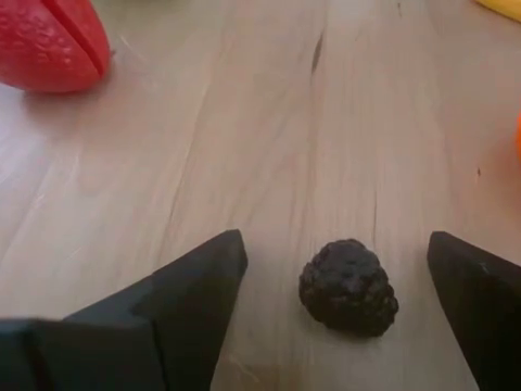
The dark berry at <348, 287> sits 2.0cm from the gripper's fingertips.
